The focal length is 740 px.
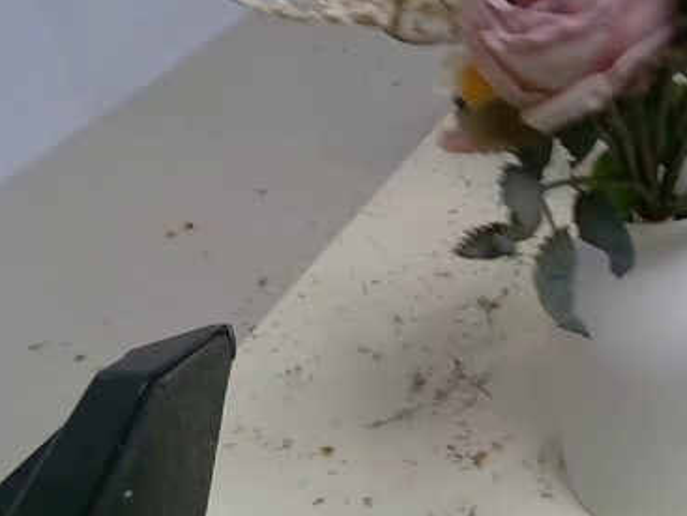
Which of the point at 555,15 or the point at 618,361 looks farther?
the point at 618,361

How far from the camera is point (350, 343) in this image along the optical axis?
0.395m

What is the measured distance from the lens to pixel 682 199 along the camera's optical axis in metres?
0.223

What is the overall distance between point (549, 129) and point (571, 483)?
6.97 inches

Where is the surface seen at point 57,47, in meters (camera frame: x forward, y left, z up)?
(0.724, 0.267, 0.197)

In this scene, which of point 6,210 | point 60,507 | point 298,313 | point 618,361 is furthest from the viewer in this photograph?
point 6,210

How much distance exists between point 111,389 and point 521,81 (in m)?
0.105

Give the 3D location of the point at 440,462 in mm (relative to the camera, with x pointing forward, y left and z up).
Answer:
(316, -43, -90)

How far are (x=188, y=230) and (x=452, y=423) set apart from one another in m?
0.276

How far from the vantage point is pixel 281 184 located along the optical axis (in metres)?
0.556

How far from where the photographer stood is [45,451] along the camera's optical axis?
0.071 m

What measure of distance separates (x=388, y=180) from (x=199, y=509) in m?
0.443

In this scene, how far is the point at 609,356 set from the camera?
8.52 inches

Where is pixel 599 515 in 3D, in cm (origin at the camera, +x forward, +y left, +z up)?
(26.8, -9.7, -9.8)

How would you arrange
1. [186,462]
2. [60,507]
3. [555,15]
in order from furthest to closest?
[555,15] > [186,462] > [60,507]

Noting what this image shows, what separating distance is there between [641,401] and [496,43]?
0.423 feet

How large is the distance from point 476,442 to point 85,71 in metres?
0.595

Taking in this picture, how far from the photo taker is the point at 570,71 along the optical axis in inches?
5.65

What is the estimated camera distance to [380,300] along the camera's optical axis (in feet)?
1.372

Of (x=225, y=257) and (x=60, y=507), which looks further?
(x=225, y=257)

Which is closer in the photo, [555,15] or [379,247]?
[555,15]

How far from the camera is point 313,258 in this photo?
0.469 m

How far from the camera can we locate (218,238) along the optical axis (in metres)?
0.517
